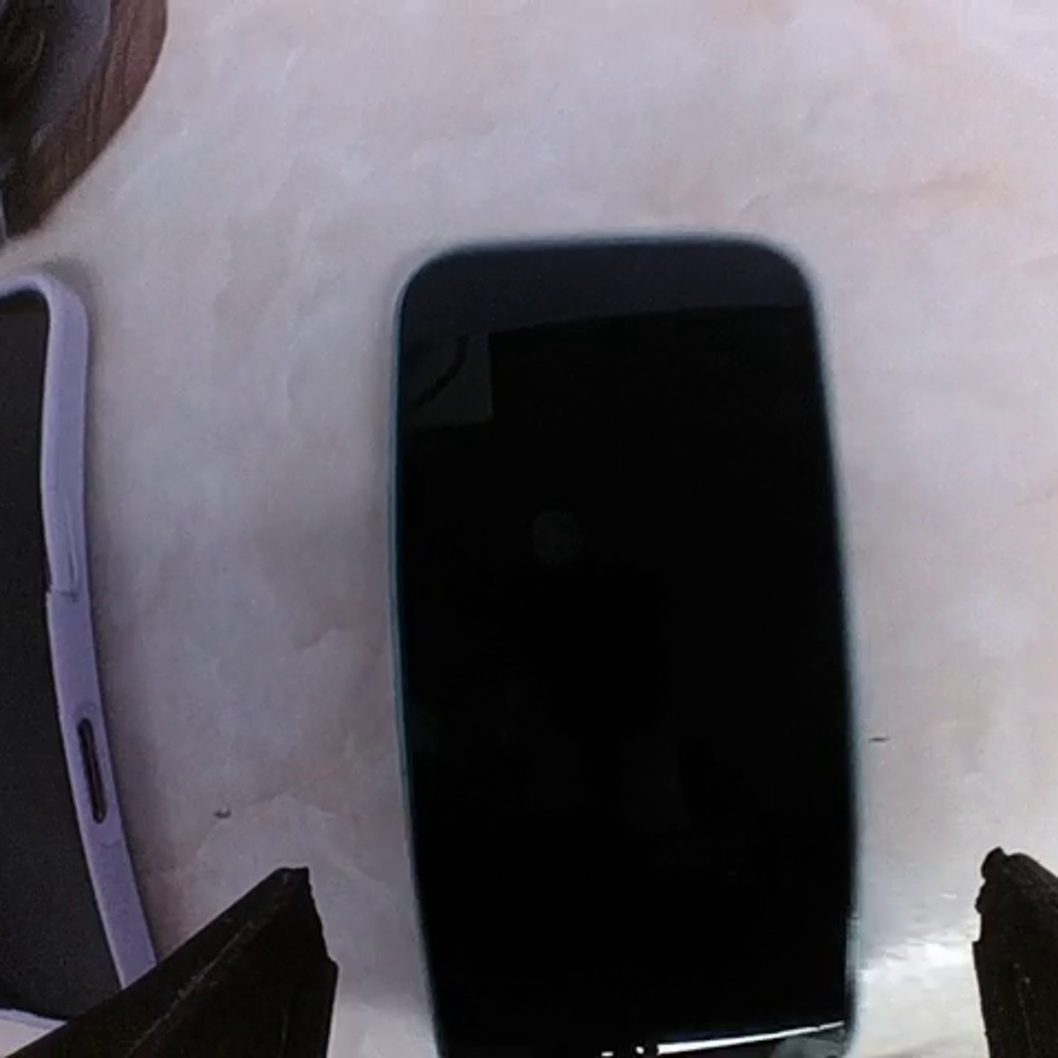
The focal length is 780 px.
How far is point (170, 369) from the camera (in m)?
0.128
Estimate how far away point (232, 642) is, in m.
0.123
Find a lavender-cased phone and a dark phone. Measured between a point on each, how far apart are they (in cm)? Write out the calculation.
Lavender-cased phone: pixel (1, 662), depth ≈ 10.9 cm
Dark phone: pixel (622, 642), depth ≈ 12.3 cm
Offset across the image ≈ 11.6 cm
Depth offset = 12.3 − 10.9 = 1.4 cm
Straight-line distance = √(offset across the image² + depth offset²) = √(11.6² + 1.4²) = 11.7 cm
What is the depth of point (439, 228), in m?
0.132
